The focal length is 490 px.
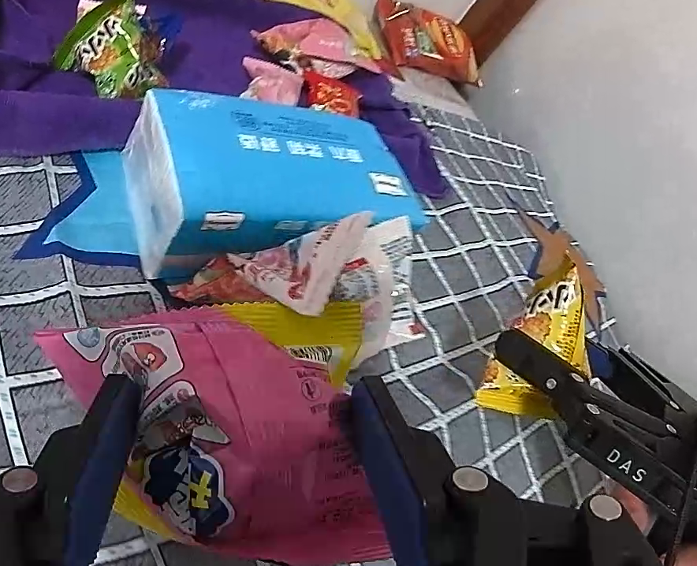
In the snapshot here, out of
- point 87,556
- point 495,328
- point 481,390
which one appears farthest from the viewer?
point 495,328

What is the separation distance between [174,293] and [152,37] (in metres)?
0.19

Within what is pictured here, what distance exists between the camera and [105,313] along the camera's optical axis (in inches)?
7.83

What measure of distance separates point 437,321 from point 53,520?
0.29m

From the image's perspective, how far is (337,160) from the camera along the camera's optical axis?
0.26 metres

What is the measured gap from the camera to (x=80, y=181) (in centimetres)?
22.8

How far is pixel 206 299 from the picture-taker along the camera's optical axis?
225mm

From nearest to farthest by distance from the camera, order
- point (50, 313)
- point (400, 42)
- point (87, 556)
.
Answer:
point (87, 556)
point (50, 313)
point (400, 42)

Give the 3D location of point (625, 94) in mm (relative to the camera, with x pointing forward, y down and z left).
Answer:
(581, -257, -416)

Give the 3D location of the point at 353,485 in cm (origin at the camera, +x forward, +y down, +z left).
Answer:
(11.8, 5.2, -0.3)

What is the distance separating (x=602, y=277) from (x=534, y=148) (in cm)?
22.6

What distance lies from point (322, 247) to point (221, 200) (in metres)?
0.05

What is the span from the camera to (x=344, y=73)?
396mm

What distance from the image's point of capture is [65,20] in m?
0.28

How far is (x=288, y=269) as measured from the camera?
0.21 m

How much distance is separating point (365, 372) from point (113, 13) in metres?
0.26

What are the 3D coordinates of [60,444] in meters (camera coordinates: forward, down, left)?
(0.076, 0.032, 0.052)

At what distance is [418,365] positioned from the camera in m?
0.30

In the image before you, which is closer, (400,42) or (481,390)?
(481,390)

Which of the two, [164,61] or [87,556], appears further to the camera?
[164,61]

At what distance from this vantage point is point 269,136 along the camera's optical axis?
23.9cm

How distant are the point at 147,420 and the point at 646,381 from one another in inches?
10.57

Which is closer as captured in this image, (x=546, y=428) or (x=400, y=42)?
(x=546, y=428)
